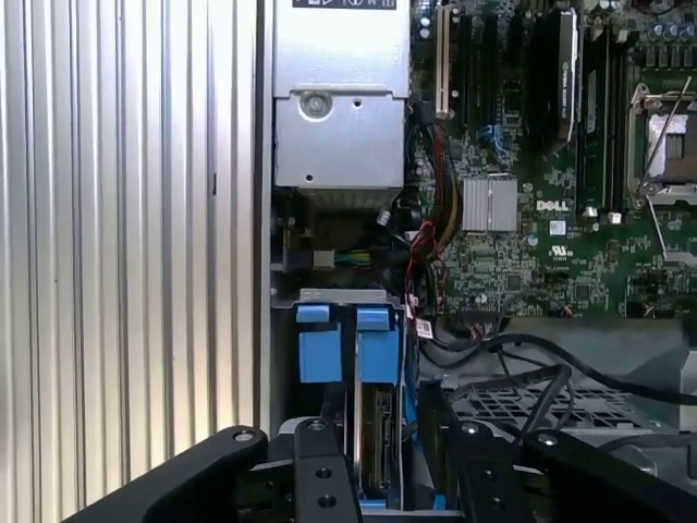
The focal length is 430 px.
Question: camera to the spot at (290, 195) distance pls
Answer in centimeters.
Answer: 23.6 cm

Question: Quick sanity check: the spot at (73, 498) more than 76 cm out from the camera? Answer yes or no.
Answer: No

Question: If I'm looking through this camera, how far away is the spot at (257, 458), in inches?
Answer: 4.1 in

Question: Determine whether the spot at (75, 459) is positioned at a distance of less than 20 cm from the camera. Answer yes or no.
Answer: No

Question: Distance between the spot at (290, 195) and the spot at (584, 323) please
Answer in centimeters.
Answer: 28.9 cm

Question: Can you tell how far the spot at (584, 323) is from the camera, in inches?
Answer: 14.7 in

